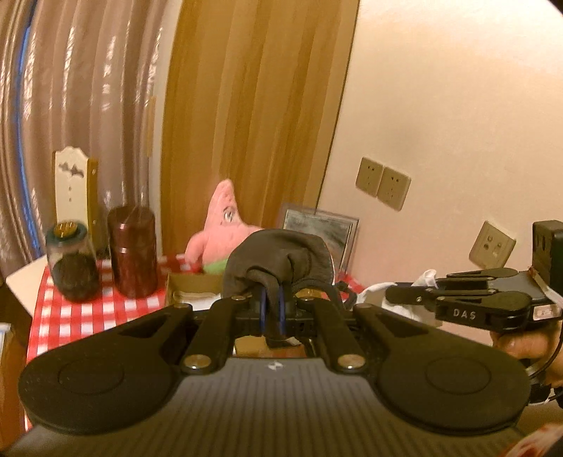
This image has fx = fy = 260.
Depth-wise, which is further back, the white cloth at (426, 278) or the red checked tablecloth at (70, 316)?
The red checked tablecloth.
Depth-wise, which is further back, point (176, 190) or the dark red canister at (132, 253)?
Point (176, 190).
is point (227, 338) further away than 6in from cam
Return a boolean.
False
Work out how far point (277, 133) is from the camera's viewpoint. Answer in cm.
68.3cm.
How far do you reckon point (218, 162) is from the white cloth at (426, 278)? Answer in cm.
55.3cm.
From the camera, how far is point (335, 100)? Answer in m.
0.714m.
